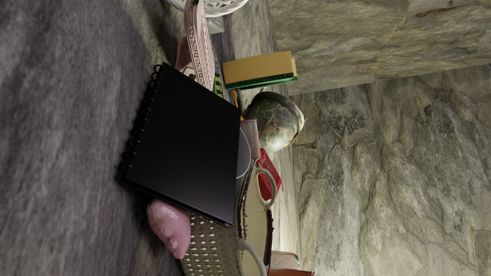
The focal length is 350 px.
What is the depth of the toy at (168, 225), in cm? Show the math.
Opposite edges: (149, 202), (188, 248)
True span across the line of sight ≈ 8.5 cm
Span in pixels = √((188 − 149)² + (248 − 202)²) = 60 px
Depth = focal length × true span ÷ span in pixels = 350 × 8.5 ÷ 60 = 49.6 cm
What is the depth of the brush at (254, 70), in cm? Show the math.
Opposite edges: (223, 77), (295, 65)
True span across the line of sight ≈ 22.5 cm
Span in pixels = √((295 − 223)² + (77 − 65)²) = 73 px
Depth = focal length × true span ÷ span in pixels = 350 × 22.5 ÷ 73 = 107.9 cm
